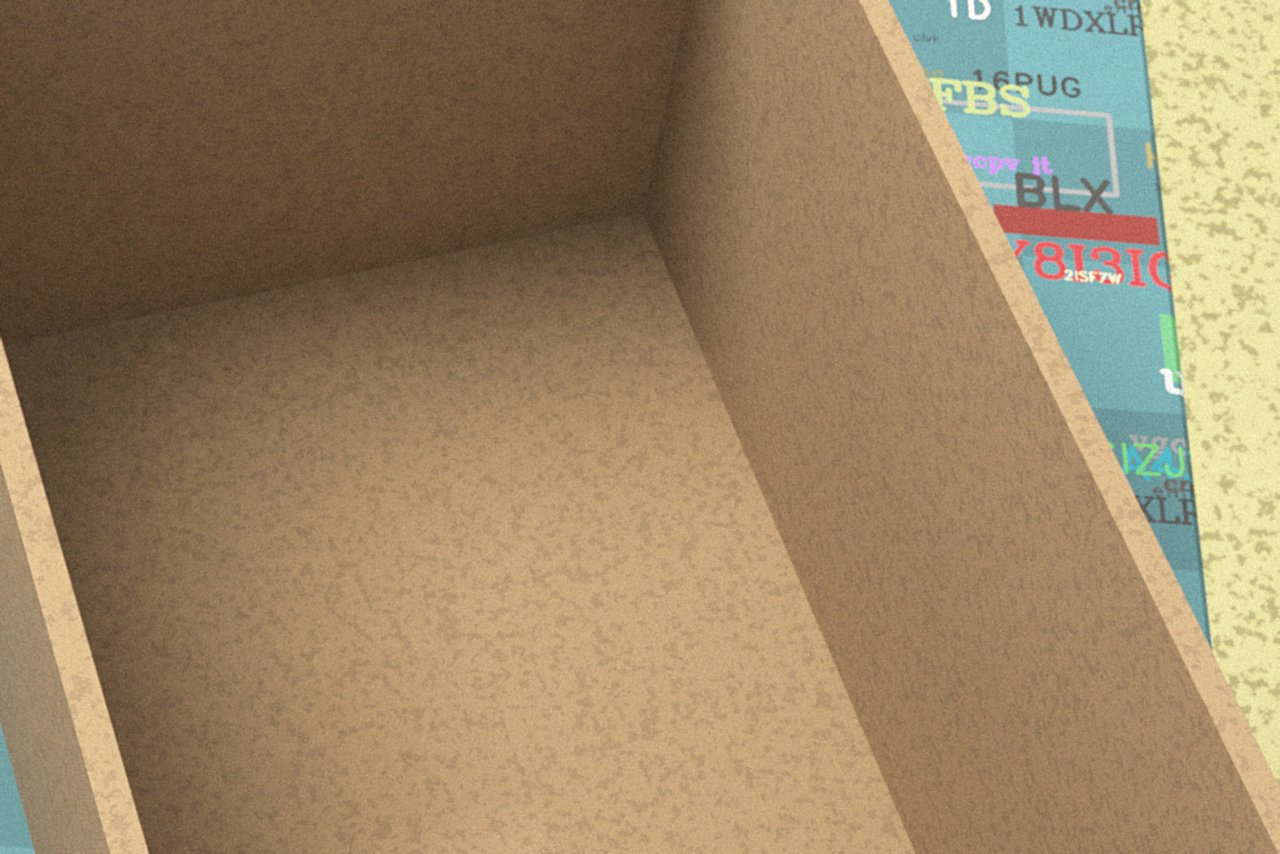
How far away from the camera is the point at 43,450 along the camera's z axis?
74.3 cm

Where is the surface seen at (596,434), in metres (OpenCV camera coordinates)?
(-0.011, 0.002, 0.766)

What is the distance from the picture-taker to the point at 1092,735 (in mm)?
600

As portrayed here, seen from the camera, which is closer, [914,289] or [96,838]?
[96,838]

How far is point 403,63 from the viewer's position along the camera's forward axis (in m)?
0.719

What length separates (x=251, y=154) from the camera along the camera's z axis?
72.8 cm

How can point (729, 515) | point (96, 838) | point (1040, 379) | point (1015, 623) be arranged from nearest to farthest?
point (96, 838), point (1040, 379), point (1015, 623), point (729, 515)

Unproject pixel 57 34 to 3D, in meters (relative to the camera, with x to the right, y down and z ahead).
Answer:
(-0.128, -0.086, 0.669)

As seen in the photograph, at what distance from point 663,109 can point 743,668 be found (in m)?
0.144

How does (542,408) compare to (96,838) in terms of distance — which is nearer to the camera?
(96,838)

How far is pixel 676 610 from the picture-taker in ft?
2.430

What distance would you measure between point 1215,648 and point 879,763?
835mm

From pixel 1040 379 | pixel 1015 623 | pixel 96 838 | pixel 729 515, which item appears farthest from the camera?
pixel 729 515

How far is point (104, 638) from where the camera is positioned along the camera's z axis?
0.717 meters

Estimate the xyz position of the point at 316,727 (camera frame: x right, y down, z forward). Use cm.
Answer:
(-7.5, 7.0, 71.1)

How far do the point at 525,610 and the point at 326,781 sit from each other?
6.6cm

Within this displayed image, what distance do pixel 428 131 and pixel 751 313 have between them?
0.090 meters

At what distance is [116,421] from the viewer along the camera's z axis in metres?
0.750

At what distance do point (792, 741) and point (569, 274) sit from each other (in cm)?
14.3

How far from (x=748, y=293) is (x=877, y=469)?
7.6cm

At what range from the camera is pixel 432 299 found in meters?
0.782

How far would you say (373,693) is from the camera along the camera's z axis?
0.718m
